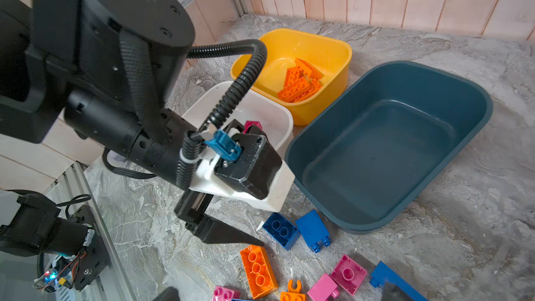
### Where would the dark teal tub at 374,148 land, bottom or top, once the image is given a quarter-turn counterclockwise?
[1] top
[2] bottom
[1] top

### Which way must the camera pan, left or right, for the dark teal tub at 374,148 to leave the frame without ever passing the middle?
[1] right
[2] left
[2] left

